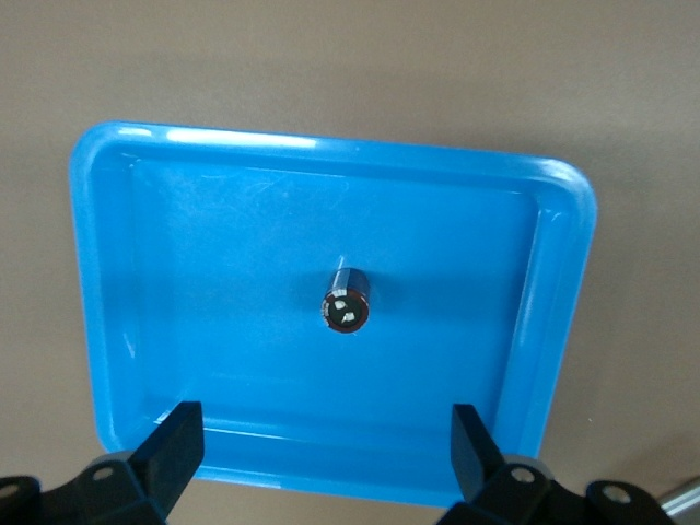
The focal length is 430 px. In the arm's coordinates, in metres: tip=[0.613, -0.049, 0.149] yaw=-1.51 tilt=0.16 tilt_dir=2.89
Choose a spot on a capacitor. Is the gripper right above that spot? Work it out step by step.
Capacitor: at (347, 303)
Spot straight below the gripper: (345, 325)
Error right in the picture ~ 0.002 m
Error up in the picture ~ 0.015 m
Picture right, in the arm's axes = (cos(yaw), sin(yaw)) = (cos(-1.51), sin(-1.51)) = (0.061, -0.998)
Picture up, in the arm's axes = (-sin(yaw), cos(yaw)) = (0.998, 0.061)
Move = error right * picture right + error up * picture up = 0.002 * (0.061, -0.998) + 0.015 * (0.998, 0.061) = (0.015, -0.001) m
Target = tip + move = (0.613, -0.049) + (0.015, -0.001) = (0.628, -0.050) m
Length of the move = sqrt(0.015**2 + (-0.001)**2) = 0.015 m
Lined up (within 0.02 m)? 0.015 < 0.02, so yes
